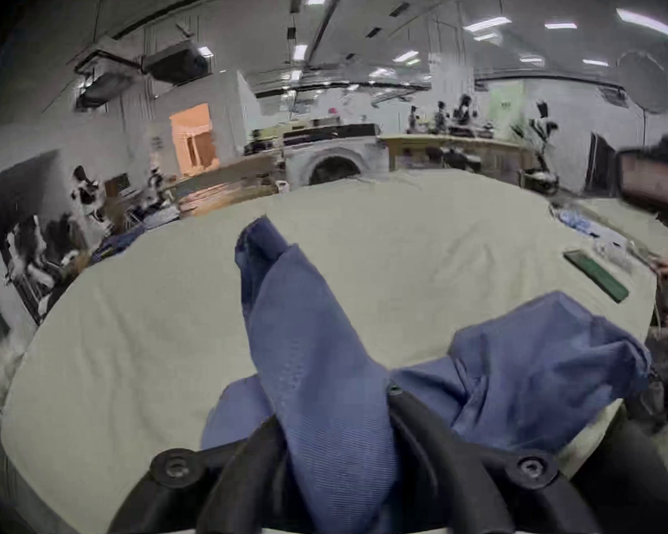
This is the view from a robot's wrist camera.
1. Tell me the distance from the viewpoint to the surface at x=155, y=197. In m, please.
It's about 2.764 metres away.
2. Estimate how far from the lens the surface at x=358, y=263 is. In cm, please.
Roughly 37.7 centimetres.
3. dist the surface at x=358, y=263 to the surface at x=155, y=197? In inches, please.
Just about 150.7 inches.
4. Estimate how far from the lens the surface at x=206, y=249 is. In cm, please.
Roughly 52.5 centimetres.
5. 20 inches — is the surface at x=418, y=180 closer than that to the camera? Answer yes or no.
no
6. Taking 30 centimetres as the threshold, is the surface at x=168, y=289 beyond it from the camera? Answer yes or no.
yes
